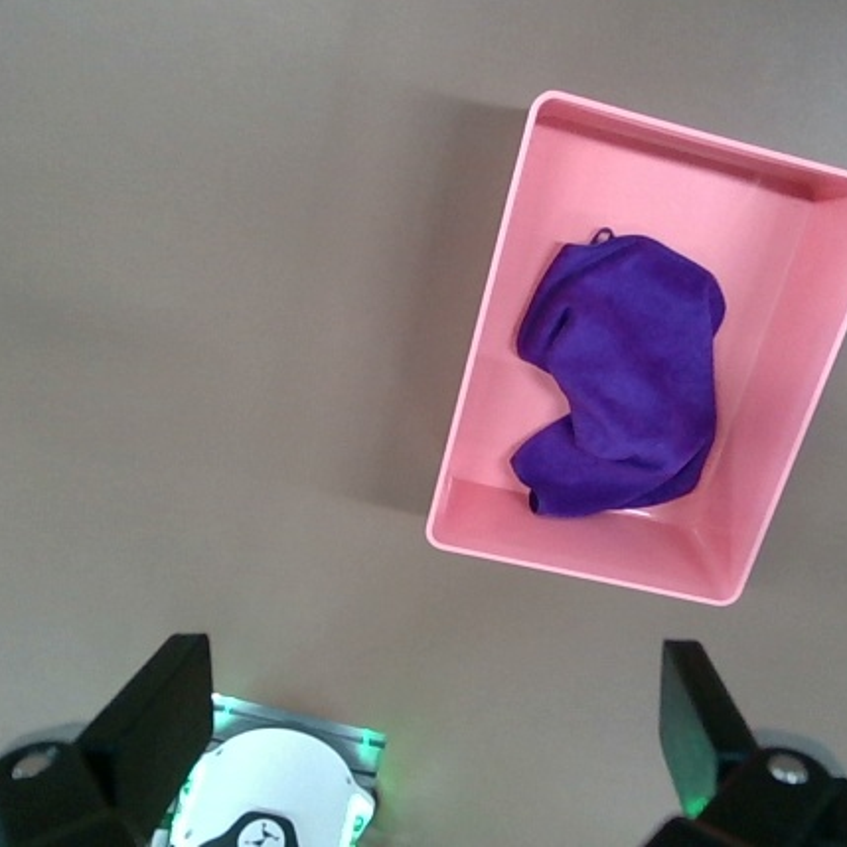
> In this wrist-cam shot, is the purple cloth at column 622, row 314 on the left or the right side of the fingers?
right
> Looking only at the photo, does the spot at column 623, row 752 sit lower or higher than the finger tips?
lower
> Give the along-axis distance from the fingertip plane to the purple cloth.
about 0.430m
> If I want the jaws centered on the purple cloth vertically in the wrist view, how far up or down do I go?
0.057m up
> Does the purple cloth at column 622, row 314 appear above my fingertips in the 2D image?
yes
